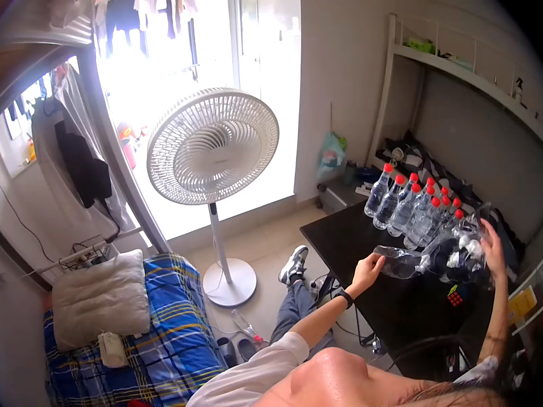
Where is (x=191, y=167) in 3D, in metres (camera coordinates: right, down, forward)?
(-0.211, -0.100, 0.524)

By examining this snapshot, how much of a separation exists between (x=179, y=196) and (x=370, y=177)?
1.68 metres

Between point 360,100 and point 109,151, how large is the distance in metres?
1.58

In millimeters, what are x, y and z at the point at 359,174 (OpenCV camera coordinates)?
(771, -263, 1710)

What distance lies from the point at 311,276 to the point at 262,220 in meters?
0.63

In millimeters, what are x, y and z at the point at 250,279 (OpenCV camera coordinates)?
(-131, 496, 1296)

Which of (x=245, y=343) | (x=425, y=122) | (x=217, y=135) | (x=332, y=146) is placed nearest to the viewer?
(x=217, y=135)

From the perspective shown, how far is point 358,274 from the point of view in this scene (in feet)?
1.80

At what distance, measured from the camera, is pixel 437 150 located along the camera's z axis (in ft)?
5.63

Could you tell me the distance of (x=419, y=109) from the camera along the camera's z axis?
179.6cm

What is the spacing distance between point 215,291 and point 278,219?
767 mm

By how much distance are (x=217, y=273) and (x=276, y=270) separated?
0.43m

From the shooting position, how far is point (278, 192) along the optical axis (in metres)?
1.70

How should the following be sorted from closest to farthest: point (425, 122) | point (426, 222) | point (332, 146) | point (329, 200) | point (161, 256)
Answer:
1. point (426, 222)
2. point (161, 256)
3. point (332, 146)
4. point (329, 200)
5. point (425, 122)

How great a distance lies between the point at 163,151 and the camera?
1.430ft

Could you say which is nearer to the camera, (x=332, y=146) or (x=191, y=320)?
(x=191, y=320)

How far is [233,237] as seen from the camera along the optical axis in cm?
159.2

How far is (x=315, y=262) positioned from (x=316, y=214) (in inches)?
26.40

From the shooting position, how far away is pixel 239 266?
1367mm

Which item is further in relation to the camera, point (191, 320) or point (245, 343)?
point (245, 343)

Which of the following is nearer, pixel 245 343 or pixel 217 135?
pixel 217 135

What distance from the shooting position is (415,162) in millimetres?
1527

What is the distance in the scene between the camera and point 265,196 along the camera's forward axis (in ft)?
5.54
